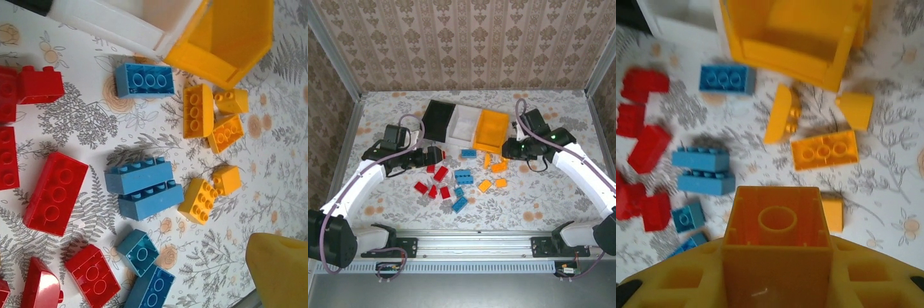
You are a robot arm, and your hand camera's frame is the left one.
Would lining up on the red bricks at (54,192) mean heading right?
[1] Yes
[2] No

2

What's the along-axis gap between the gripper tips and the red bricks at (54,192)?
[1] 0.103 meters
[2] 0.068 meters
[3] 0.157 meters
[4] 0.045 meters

1

